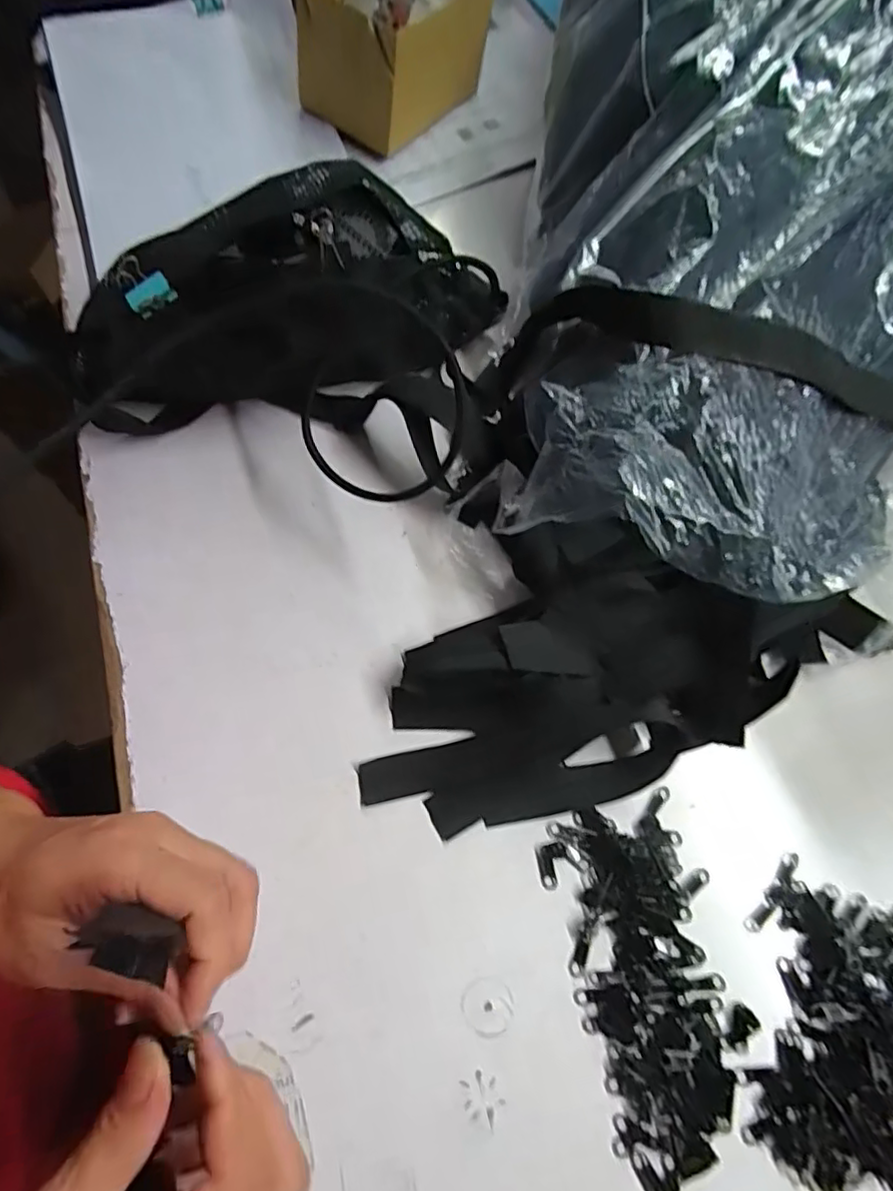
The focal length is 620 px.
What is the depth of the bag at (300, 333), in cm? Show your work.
Opposite edges: (101, 426), (454, 249)
Actual span ≈ 25.3 cm
Span in pixels = √((454 − 101)² + (426 − 249)²) = 395 px
Depth = focal length × actual span ÷ span in pixels = 620 × 25.3 ÷ 395 = 39.7 cm
